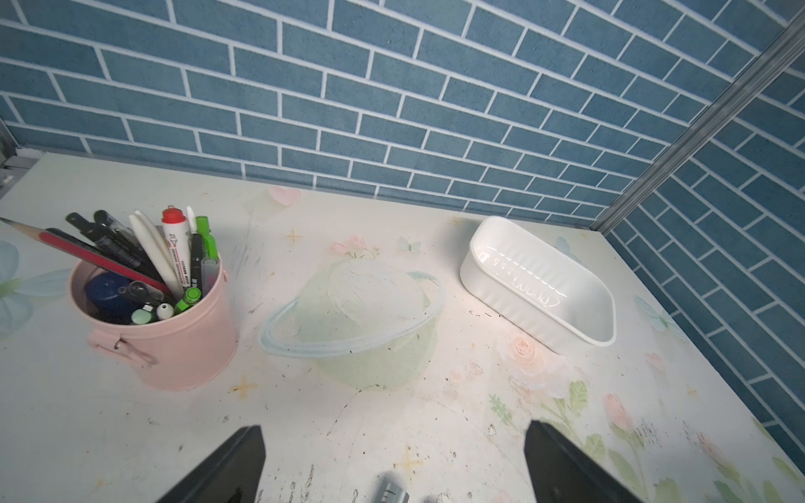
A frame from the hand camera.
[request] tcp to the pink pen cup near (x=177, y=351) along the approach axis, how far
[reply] 0.115m
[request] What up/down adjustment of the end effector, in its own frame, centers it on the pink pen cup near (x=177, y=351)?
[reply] down: 0.071m
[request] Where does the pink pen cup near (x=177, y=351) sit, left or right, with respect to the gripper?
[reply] left
